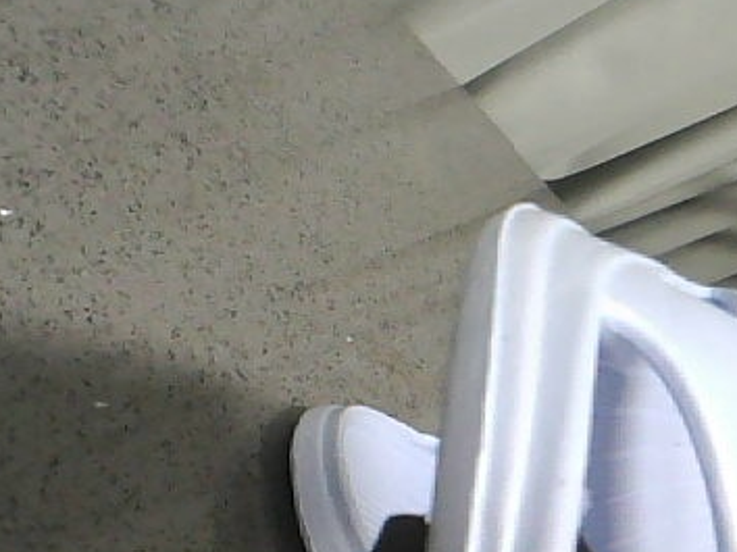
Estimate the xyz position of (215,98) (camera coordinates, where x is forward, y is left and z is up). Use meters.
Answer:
(0.450, 0.064, 0.075)

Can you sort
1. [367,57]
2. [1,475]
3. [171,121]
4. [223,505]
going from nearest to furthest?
1. [1,475]
2. [223,505]
3. [171,121]
4. [367,57]

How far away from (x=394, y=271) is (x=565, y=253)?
438 millimetres

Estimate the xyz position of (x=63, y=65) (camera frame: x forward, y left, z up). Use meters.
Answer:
(0.367, 0.103, 0.071)

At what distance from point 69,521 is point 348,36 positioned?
40.0cm

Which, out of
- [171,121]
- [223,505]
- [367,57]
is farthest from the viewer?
[367,57]

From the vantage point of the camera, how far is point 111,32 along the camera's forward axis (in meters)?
0.40

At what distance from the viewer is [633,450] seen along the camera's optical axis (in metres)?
0.16

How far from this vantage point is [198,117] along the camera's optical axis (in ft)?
1.42

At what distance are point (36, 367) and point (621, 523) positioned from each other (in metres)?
0.20

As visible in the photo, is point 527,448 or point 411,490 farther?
point 411,490

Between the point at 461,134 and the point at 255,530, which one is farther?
the point at 461,134

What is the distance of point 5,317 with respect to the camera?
29.9 cm

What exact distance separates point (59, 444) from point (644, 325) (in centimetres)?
21.5

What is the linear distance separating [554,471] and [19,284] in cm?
24.5

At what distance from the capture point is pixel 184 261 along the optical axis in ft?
1.26

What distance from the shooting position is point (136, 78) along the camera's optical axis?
403 millimetres

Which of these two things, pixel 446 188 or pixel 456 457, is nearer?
pixel 456 457

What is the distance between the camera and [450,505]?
9.2 centimetres

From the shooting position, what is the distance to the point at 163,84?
0.42 metres

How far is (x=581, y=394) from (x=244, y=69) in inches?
16.09

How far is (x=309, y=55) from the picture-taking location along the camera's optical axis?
1.832 ft

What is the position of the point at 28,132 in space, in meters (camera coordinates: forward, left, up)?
(0.338, 0.105, 0.045)
